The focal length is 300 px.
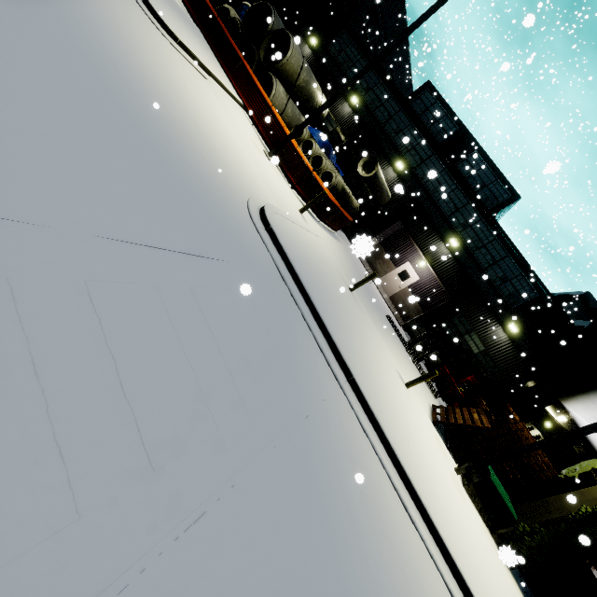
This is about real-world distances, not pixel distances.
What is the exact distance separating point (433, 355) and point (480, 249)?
1311cm

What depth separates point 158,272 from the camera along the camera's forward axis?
3.77m

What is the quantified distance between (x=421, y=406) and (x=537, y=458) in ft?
13.3

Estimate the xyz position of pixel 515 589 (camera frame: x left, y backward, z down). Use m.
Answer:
(-6.18, -8.51, 8.28)

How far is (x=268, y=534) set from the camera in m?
3.08

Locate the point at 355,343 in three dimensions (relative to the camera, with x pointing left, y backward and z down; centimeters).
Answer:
(-161, -837, 127)

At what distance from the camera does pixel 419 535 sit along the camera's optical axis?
5.90 metres

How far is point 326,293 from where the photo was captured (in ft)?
28.5

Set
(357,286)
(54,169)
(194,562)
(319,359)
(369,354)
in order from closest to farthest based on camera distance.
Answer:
(194,562), (54,169), (319,359), (369,354), (357,286)

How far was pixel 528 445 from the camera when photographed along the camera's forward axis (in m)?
9.27

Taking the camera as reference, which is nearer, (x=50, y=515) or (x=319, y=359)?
(x=50, y=515)

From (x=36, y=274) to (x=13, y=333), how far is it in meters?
0.60

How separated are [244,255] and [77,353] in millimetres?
3960

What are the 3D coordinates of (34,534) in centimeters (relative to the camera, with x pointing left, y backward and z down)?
(157, -177, 140)

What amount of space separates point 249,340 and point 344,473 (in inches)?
106

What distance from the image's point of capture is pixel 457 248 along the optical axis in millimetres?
18312

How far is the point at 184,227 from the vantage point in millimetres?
4824

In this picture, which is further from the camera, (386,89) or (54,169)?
(386,89)

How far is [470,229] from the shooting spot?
18.2m

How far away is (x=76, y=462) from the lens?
2100 millimetres

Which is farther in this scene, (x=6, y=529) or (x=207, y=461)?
(x=207, y=461)

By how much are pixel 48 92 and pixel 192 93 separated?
6.44 m

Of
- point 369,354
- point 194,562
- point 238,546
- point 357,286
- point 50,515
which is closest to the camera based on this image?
point 50,515
